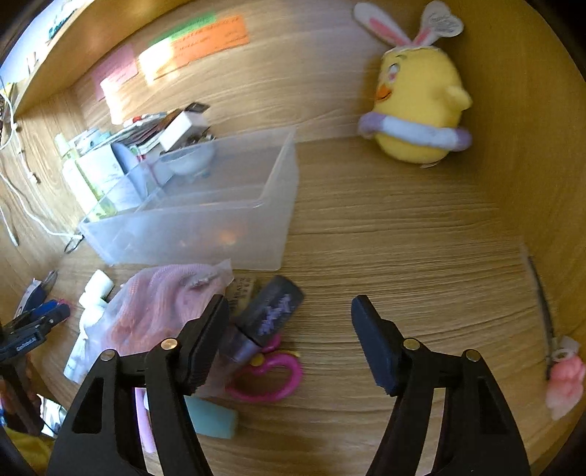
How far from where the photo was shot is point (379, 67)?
265 mm

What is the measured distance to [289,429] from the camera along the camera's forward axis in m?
0.10

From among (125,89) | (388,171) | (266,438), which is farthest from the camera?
(125,89)

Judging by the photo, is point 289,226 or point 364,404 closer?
point 364,404

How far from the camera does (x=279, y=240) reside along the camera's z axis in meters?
0.18

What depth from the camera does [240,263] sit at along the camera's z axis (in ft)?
0.60

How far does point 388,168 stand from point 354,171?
1.89 inches

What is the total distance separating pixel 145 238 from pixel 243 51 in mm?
334

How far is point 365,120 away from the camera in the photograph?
241mm

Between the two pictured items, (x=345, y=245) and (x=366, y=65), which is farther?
(x=366, y=65)

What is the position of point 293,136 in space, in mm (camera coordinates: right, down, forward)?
(4, -112, 219)

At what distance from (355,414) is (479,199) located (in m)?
0.26

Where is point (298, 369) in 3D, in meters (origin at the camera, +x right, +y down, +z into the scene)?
(0.006, 0.077, 0.123)

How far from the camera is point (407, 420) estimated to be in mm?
38

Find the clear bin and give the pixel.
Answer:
(205, 219)

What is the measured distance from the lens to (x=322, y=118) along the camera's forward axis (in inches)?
13.84

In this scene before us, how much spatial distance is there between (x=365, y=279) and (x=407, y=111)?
0.19 m

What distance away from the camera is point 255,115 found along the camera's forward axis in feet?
1.18
